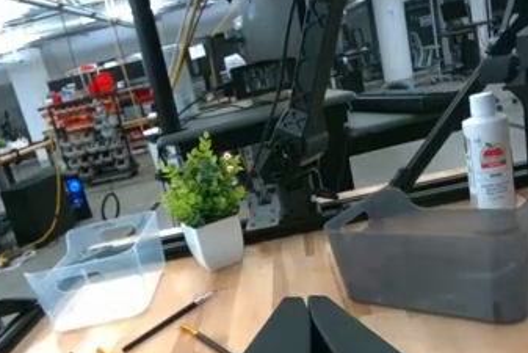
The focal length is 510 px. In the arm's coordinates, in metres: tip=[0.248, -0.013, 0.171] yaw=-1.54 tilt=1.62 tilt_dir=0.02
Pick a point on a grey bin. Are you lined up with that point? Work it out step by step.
Grey bin: pixel (459, 262)
Where the gripper would land if lowered vertically: below the image
Error right in the image ≈ 0.133 m
Error up in the image ≈ 0.312 m
Image right, in the arm's axes = (cos(yaw), sin(yaw)) = (cos(-1.54), sin(-1.54)) = (0.031, -1.000)
Image up, in the arm's axes = (-sin(yaw), cos(yaw)) = (1.000, 0.031)
Move = error right × image right + error up × image up = 0.133 × (0.031, -1.000) + 0.312 × (1.000, 0.031) = (0.316, -0.123) m
Goal = tip + move = (0.248, -0.013) + (0.316, -0.123) = (0.564, -0.136) m
Length of the move = √(0.316² + (-0.123)²) = 0.339 m
Lined up (within 0.02 m)? 0.339 ≥ 0.02, so no
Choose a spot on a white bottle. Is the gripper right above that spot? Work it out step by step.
White bottle: pixel (486, 127)
Where the gripper would land if lowered vertically: below the image
Error right in the image ≈ 0.198 m
Error up in the image ≈ 0.391 m
Image right, in the arm's axes = (cos(yaw), sin(yaw)) = (cos(-1.54), sin(-1.54)) = (0.031, -1.000)
Image up, in the arm's axes = (-sin(yaw), cos(yaw)) = (1.000, 0.031)
Move = error right × image right + error up × image up = 0.198 × (0.031, -1.000) + 0.391 × (1.000, 0.031) = (0.397, -0.186) m
Goal = tip + move = (0.248, -0.013) + (0.397, -0.186) = (0.645, -0.199) m
Length of the move = √(0.397² + (-0.186)²) = 0.438 m
Lined up (within 0.02 m)? 0.438 ≥ 0.02, so no
